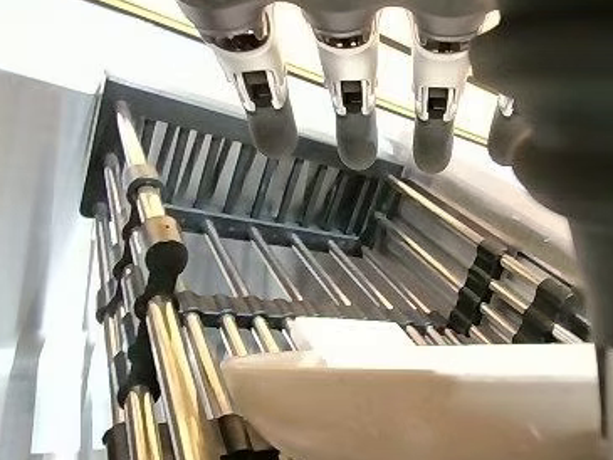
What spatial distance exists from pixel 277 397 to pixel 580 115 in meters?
0.082

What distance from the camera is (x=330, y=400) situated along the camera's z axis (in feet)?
0.332

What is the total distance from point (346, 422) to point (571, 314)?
0.669 feet

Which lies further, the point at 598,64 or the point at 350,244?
the point at 350,244

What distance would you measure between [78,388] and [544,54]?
1.478 feet

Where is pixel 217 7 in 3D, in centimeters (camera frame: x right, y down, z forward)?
(-1.6, -4.3, 10.7)

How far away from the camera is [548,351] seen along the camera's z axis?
0.087 m

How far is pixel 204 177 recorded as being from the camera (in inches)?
15.42

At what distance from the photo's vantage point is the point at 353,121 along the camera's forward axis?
179mm

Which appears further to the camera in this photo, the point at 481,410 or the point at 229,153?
the point at 229,153

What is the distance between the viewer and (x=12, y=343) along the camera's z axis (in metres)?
0.445

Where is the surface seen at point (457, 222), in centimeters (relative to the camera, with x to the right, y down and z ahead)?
(10.7, -0.5, 36.2)

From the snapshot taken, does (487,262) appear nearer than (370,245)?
Yes

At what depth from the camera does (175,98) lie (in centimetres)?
36.8

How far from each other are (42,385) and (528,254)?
36.7cm

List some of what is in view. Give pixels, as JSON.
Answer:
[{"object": "plate", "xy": [410, 410]}]

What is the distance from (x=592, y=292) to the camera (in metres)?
0.063

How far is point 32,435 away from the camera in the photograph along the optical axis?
0.393 m
